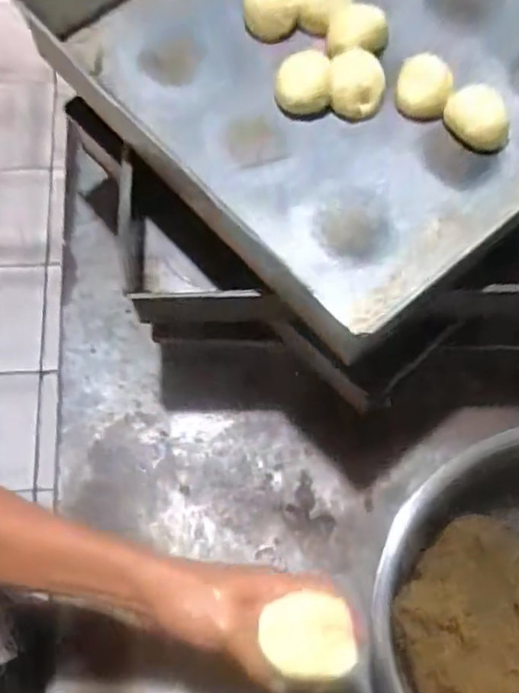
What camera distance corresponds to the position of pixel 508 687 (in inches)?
17.61

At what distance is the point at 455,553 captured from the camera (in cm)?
55.7

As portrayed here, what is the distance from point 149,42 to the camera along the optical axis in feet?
2.251

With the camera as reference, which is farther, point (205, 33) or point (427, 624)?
point (205, 33)

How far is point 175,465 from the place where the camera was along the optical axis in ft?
2.162

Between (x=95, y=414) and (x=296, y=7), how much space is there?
0.454 meters

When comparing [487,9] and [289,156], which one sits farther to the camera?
[487,9]

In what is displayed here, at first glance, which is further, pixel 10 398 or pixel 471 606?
pixel 10 398

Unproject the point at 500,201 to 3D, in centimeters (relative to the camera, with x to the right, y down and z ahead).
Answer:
(21.2, -12.0, 56.8)

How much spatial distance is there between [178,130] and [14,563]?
437 millimetres

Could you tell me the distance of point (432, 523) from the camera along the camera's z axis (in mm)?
574

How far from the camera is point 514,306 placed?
0.562 meters

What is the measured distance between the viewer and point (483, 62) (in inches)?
29.10

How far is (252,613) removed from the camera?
1.271 feet

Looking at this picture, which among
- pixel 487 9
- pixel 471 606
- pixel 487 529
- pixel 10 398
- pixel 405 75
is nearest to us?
pixel 471 606

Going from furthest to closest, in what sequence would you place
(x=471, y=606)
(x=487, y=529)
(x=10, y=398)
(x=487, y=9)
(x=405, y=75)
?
(x=10, y=398)
(x=487, y=9)
(x=405, y=75)
(x=487, y=529)
(x=471, y=606)

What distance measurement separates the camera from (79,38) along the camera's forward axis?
2.304 ft

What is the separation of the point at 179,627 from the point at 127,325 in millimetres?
400

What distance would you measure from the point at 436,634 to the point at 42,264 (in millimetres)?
1490

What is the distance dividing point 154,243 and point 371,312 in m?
0.232

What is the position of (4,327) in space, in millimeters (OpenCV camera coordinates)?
(-655, -33, 1615)

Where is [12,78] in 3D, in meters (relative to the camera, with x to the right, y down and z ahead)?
(-0.704, -0.733, 1.942)

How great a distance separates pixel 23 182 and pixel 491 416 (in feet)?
5.578
